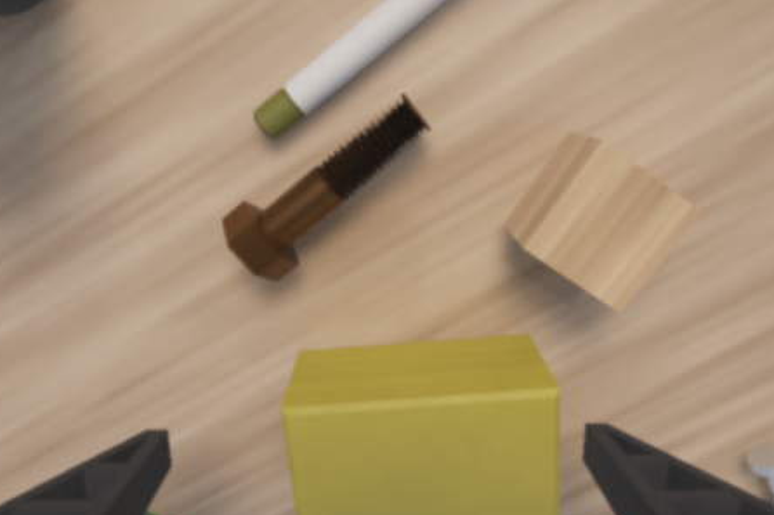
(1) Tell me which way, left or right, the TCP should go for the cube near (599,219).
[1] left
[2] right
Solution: 2
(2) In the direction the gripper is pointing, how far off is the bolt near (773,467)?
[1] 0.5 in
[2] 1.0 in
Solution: 2
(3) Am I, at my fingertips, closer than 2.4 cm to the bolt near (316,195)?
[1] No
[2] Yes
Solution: 1
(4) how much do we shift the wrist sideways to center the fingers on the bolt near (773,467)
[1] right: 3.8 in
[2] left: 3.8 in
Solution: 1
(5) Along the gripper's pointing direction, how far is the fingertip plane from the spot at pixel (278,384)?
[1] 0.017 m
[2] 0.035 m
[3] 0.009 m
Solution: 2
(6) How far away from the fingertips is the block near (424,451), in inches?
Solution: 0.4 in
